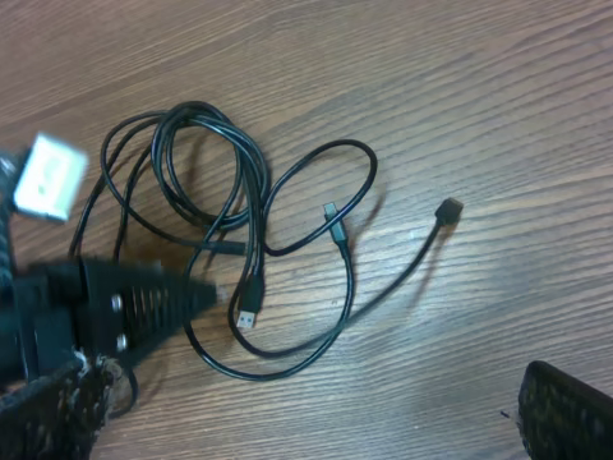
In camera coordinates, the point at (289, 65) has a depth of 36.3 centimeters.
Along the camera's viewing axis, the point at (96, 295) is 20.9 centimeters out.
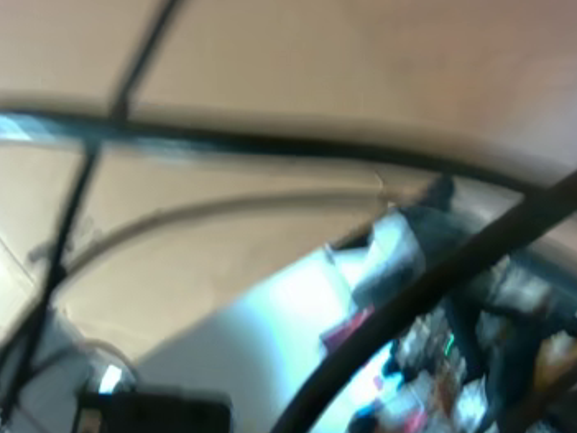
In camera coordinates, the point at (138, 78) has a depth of 81.2 centimeters.
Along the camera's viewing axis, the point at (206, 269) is 92.4 centimeters out.
